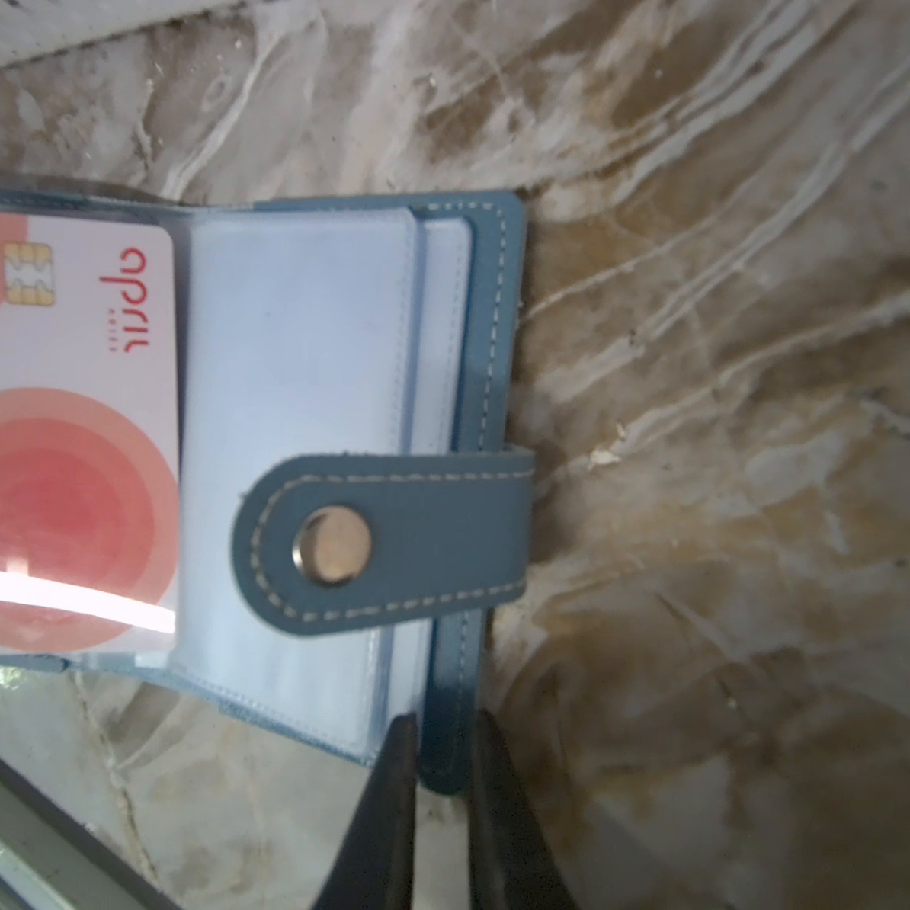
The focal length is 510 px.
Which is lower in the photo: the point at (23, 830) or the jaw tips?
In the photo, the point at (23, 830) appears lower than the jaw tips.
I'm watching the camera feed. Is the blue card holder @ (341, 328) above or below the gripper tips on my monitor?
In the picture, the blue card holder @ (341, 328) is above the gripper tips.
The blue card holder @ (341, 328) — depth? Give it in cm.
Around 9.4 centimetres.
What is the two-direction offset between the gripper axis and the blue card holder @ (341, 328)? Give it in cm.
It needs 1.7 centimetres left and 6.4 centimetres up.
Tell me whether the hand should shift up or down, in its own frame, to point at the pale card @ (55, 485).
Shift up.
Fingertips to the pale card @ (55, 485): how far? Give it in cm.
Close to 9.4 centimetres.
